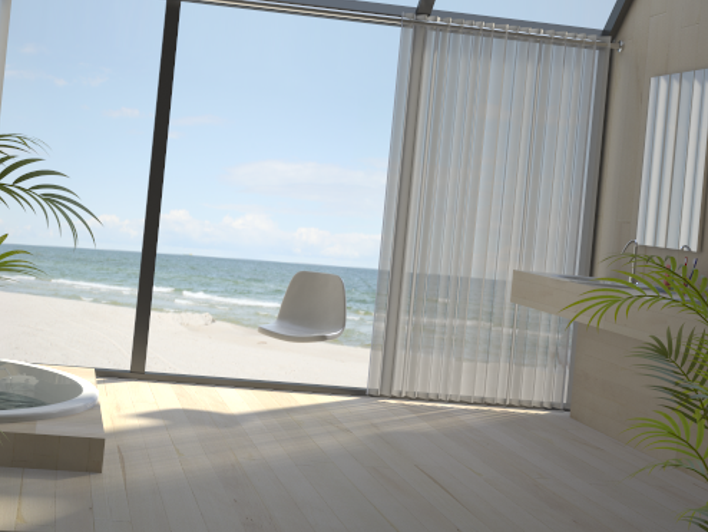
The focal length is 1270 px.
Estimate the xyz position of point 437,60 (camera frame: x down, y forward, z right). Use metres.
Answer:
(-1.12, 6.95, 0.46)

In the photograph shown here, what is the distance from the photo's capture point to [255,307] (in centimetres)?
1717

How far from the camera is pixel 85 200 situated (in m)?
16.7

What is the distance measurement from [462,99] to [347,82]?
405 inches

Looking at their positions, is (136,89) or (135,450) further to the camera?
(136,89)

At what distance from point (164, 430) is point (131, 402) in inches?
25.8

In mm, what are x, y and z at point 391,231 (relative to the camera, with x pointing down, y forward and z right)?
(-188, 6885, 202)

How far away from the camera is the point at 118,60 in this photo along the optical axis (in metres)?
16.6

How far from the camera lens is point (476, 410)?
22.9ft

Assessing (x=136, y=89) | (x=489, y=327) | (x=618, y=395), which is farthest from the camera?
(x=136, y=89)

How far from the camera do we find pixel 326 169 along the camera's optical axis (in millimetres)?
17135

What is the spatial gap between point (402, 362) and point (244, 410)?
43.9 inches

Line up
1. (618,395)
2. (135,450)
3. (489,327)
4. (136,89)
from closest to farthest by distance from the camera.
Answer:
1. (135,450)
2. (618,395)
3. (489,327)
4. (136,89)

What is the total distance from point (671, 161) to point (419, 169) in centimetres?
131

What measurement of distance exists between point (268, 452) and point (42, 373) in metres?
1.21

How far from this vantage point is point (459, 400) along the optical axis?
23.5 ft

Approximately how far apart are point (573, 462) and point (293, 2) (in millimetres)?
2803

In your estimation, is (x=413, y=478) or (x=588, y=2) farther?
(x=588, y=2)

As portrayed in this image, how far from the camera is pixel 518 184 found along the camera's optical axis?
7.08 metres

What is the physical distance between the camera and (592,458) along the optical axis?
19.6 feet

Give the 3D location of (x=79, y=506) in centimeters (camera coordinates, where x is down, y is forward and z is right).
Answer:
(77, 409, -88)

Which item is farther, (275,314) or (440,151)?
(275,314)

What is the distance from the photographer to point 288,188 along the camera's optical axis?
56.2ft
